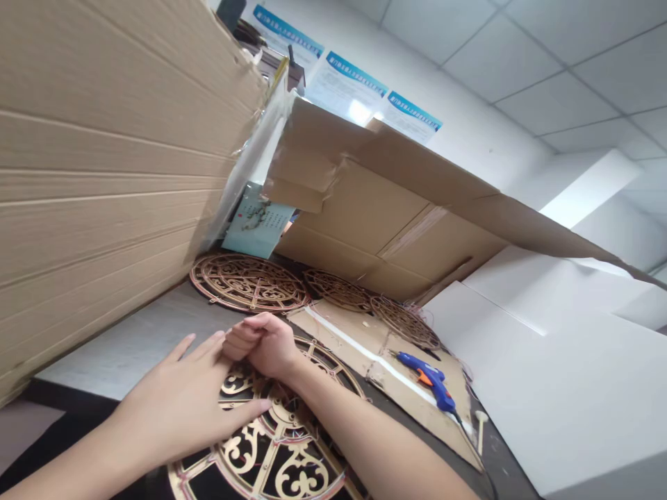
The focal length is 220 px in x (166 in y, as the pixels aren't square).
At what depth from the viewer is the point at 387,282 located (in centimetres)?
84.2

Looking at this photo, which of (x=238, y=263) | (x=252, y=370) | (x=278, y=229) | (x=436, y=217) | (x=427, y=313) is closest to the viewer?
(x=252, y=370)

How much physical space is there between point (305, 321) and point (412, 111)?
91.12 inches

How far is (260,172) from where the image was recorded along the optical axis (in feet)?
1.84

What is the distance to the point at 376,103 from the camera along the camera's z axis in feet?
5.93

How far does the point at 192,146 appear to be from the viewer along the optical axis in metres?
0.23

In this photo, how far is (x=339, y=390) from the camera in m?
0.25

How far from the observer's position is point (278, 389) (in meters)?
0.28

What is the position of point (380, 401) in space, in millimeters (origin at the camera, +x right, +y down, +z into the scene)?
(76, 334, 371)

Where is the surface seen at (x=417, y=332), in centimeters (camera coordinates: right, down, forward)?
(24.3, 32.4, 66.5)

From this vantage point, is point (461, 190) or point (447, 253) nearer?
point (461, 190)

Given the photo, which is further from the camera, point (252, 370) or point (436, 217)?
point (436, 217)

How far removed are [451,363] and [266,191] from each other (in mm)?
765

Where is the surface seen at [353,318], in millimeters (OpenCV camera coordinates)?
(50, 233, 568)

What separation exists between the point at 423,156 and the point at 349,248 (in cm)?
40.7

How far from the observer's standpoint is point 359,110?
1.86 metres

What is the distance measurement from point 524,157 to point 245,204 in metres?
2.67

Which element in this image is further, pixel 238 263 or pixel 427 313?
pixel 427 313

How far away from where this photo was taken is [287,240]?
737mm

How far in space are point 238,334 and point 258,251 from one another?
0.41 meters

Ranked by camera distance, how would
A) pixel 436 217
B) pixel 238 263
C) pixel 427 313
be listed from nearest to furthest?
pixel 238 263 → pixel 436 217 → pixel 427 313

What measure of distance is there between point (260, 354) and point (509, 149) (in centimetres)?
277.7

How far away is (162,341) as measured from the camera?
0.890ft
